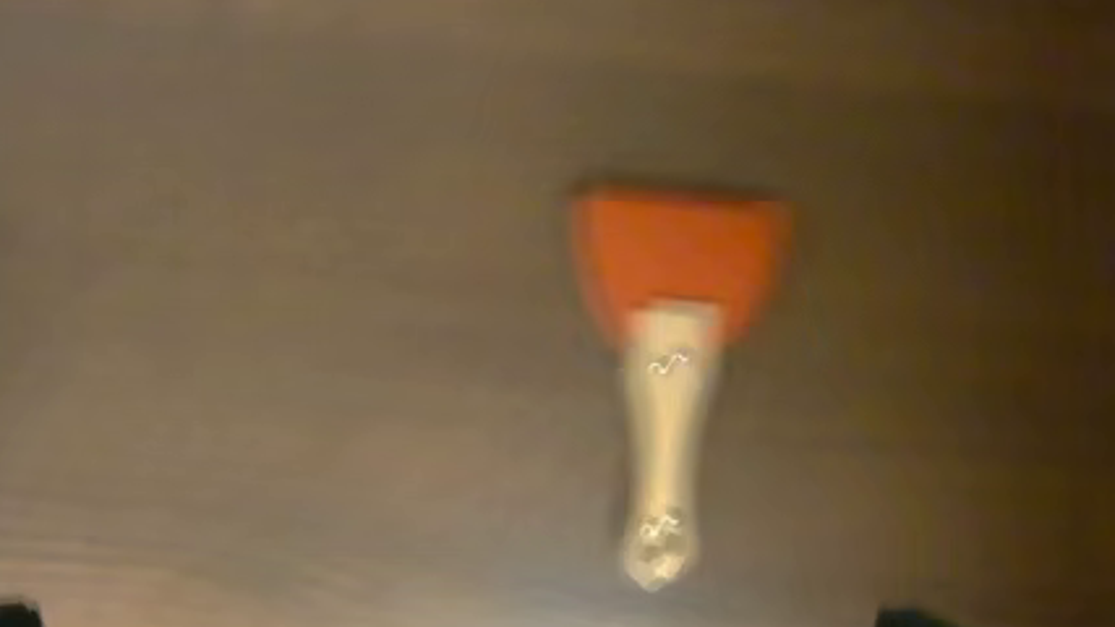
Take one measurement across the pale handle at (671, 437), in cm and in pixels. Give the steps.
True size ≈ 13.3 cm
Edges: (671, 301), (671, 578)
Size in the image = 578 - 301 = 277 px
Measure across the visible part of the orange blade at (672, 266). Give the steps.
True size ≈ 10.2 cm
Edges: (583, 266), (779, 266)
Size in the image = 779 - 583 = 196 px
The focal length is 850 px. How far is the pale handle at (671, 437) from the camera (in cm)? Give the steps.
Depth = focal length * true size / size in the image = 850 * 13.3 / 277 = 40.8 cm
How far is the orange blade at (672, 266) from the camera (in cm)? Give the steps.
Depth = focal length * true size / size in the image = 850 * 10.2 / 196 = 44.2 cm
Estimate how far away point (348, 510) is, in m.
0.403
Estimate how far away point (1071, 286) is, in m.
0.436
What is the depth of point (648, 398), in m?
0.400
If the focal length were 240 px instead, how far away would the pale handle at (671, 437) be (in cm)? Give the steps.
Depth = focal length * true size / size in the image = 240 * 13.3 / 277 = 11.5 cm
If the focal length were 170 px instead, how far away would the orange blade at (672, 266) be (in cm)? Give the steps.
Depth = focal length * true size / size in the image = 170 * 10.2 / 196 = 8.8 cm
